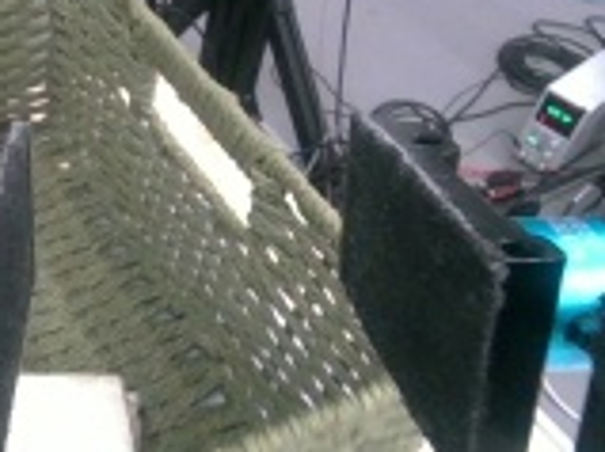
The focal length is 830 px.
the spot at (329, 377) further than 200 mm from cam
Write 1 for yes and 0 for no.
=> 1
Which has the larger depth value, the spot at (454, 39) or the spot at (85, 324)?
=> The spot at (454, 39), by depth.
From where the camera is, is the spot at (530, 142) the more distant one compared to the spot at (302, 20)? Write 1 for yes and 0 for no.
=> 0
need distance the spot at (530, 142) to the spot at (302, 20)
(in mm)
=> Roughly 576 mm in a straight line.
What distance separates the spot at (203, 271) from the camera (mm)?
=> About 337 mm from the camera.
depth from camera for the spot at (203, 427)
(in mm)
=> Roughly 329 mm.
need distance the spot at (329, 377) to the spot at (203, 271)
(in mm)
=> Around 78 mm.
